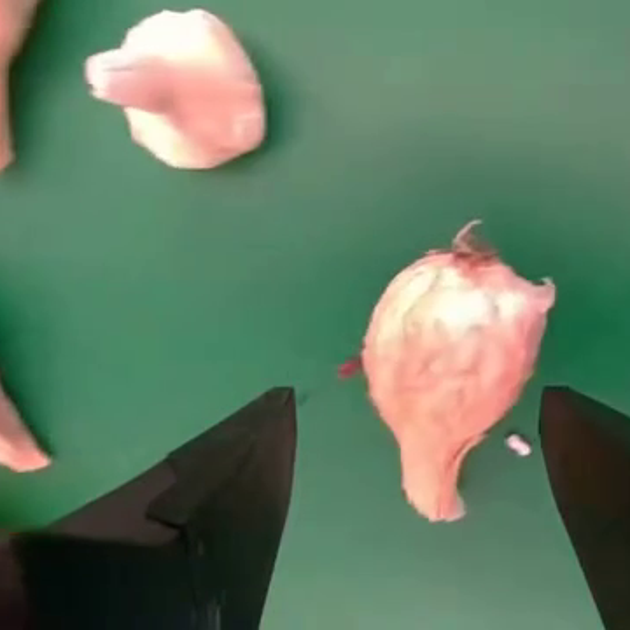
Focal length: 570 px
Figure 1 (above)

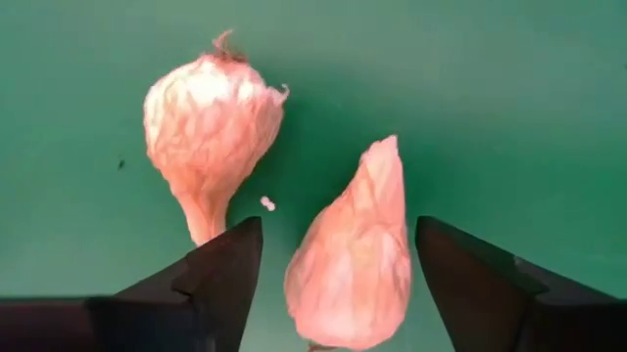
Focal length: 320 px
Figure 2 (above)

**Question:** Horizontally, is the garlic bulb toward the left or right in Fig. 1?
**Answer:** right

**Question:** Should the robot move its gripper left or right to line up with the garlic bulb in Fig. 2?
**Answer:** left

